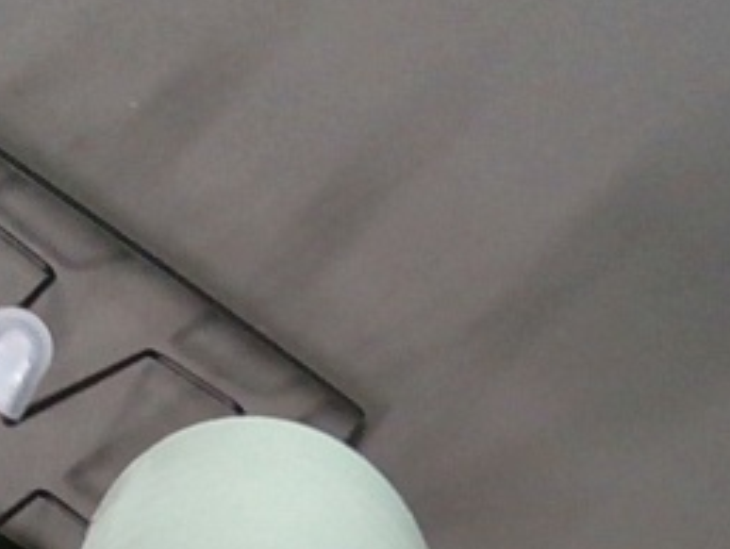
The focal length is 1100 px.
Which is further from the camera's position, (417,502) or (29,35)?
(417,502)

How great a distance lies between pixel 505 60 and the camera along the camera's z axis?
410mm

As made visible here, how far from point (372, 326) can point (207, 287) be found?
64 mm

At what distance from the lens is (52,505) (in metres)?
0.418

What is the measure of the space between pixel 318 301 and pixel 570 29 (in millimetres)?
131

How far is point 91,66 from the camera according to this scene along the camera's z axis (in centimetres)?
39.9

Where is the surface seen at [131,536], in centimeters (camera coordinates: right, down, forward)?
(-3.5, 3.9, 15.8)

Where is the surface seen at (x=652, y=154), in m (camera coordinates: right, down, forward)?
(0.104, -0.042, 0.419)

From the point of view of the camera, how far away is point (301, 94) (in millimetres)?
406

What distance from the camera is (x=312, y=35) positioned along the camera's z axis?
403 mm

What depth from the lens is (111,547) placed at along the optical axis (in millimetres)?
158

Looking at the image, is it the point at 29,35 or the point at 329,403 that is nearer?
the point at 29,35

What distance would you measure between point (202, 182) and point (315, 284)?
5.6 cm

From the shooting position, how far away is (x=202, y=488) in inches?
6.68

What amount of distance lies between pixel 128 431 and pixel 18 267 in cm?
7.5

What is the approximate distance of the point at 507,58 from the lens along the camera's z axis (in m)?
0.410

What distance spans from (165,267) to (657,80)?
190mm

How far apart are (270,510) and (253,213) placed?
0.256 metres

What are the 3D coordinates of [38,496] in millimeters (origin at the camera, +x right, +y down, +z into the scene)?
(-129, 87, 418)

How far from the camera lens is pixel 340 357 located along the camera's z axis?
0.421 meters
